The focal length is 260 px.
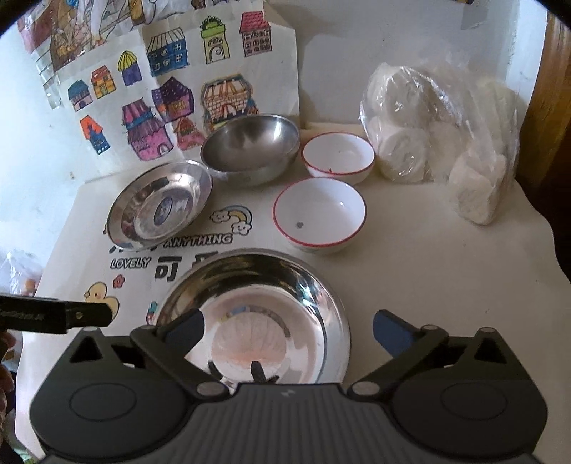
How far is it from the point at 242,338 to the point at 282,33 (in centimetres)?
34.1

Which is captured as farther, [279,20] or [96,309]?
[279,20]

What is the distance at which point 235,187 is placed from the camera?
33.4 cm

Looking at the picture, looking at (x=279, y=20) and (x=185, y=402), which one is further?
(x=279, y=20)

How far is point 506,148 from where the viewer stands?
0.201 m

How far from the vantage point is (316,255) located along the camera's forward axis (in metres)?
0.263

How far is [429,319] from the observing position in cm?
20.9

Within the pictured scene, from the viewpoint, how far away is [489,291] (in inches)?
8.31

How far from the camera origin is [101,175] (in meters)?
0.403

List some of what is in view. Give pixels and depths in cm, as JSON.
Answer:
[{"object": "steel bowl", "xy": [250, 150], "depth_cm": 32.7}]

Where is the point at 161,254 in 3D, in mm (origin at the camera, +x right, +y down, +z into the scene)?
(-151, 9, 287)

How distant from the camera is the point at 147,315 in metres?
0.243

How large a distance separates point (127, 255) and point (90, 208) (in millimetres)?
169

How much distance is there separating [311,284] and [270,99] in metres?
0.264

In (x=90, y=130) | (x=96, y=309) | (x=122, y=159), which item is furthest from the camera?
(x=122, y=159)

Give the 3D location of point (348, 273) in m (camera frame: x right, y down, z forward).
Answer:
(0.056, 0.025, 0.247)

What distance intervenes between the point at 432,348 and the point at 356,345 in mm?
146

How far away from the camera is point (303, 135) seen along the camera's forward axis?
0.352 m
